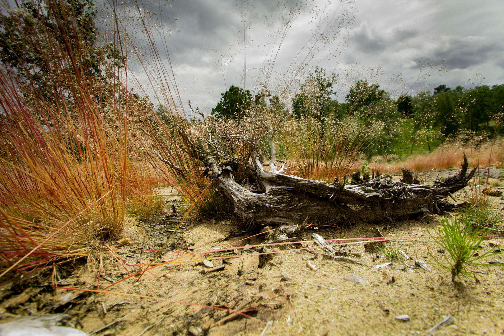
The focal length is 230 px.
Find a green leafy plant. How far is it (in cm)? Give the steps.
Pixel: (459, 245)
Endpoints: (446, 219), (468, 272)
Span in the image = √((468 − 446)² + (272 − 219)²) = 57 px
Real span ≈ 14.0 cm
Depth = focal length × real span / span in the image = 230 × 14.0 / 57 = 56.5 cm
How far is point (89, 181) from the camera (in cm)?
70.3
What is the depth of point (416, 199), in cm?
95.7
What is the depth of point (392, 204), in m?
0.937
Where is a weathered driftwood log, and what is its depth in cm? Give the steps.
Pixel: (306, 191)
Endpoints: (160, 158), (450, 209)
Span in the image = √((450 − 160)² + (209 − 158)²) = 294 px
Real span ≈ 120.4 cm
Depth = focal length × real span / span in the image = 230 × 120.4 / 294 = 94.2 cm
